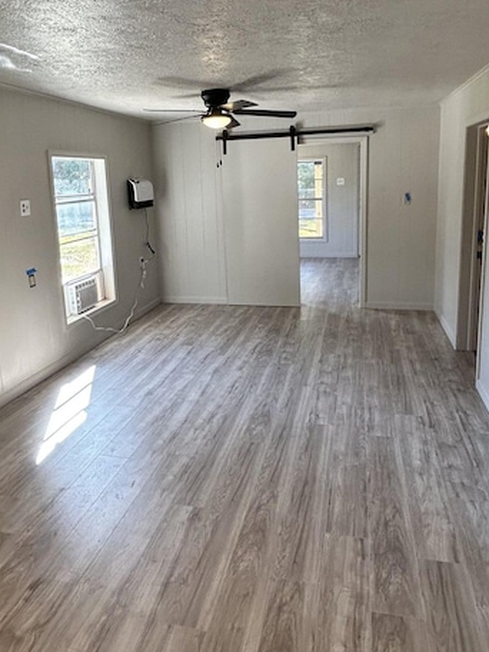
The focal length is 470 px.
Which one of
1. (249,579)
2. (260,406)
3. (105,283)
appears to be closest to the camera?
(249,579)

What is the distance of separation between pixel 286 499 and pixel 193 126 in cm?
461

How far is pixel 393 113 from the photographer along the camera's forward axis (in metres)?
5.13

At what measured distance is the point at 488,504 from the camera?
8.45ft

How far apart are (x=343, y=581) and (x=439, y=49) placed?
295 cm

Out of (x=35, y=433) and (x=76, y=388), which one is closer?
(x=35, y=433)

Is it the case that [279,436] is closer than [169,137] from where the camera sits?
Yes

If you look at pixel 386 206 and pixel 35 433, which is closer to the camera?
pixel 35 433

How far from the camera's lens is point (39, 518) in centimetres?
257

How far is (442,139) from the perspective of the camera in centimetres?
501

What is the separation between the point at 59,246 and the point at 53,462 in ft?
6.77

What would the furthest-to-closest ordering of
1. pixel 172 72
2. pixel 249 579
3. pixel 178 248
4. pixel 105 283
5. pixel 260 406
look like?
pixel 178 248
pixel 105 283
pixel 260 406
pixel 172 72
pixel 249 579

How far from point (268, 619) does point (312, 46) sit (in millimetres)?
2842

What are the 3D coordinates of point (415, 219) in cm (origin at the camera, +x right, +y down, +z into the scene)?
(200, -129, 544)

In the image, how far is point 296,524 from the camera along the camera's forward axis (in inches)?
98.0

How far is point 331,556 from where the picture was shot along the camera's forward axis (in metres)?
2.28

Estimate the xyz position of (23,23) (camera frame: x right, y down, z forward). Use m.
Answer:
(-1.05, -1.44, 2.04)

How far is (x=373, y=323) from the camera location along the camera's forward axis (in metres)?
5.37

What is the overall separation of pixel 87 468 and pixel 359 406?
1.91m

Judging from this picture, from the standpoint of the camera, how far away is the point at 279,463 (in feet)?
9.74

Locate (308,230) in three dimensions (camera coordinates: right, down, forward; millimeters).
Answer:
(1276, -1990, 9377)

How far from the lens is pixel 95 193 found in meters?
4.94

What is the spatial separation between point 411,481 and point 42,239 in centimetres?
338
